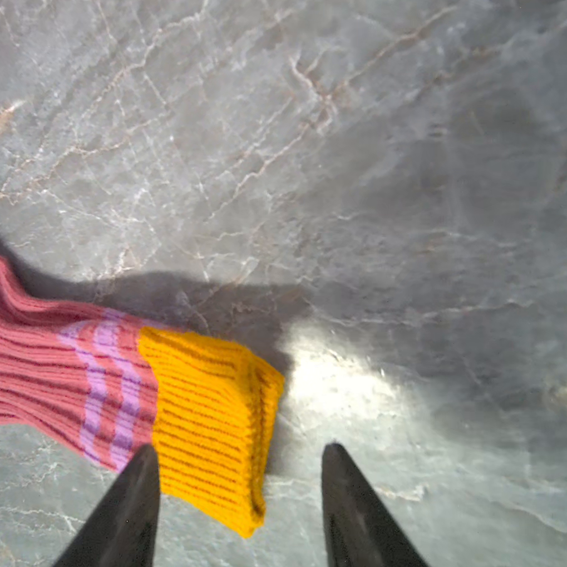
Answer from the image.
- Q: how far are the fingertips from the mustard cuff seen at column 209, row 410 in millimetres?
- 33 millimeters
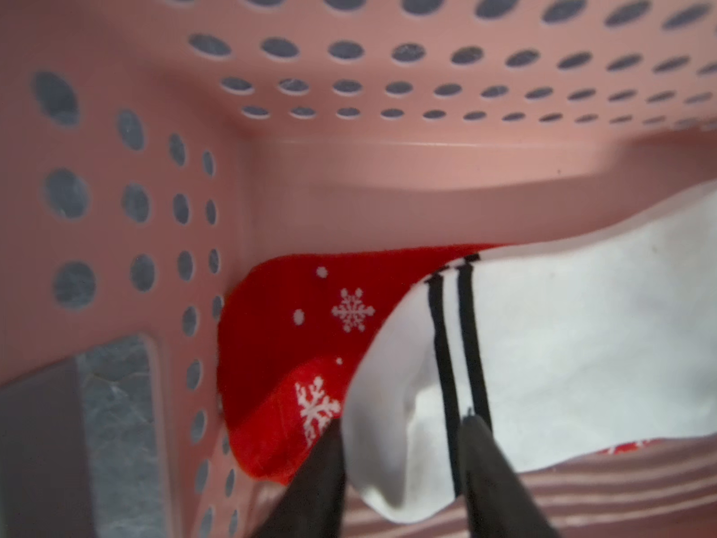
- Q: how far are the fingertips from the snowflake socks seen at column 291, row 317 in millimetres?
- 54 millimeters
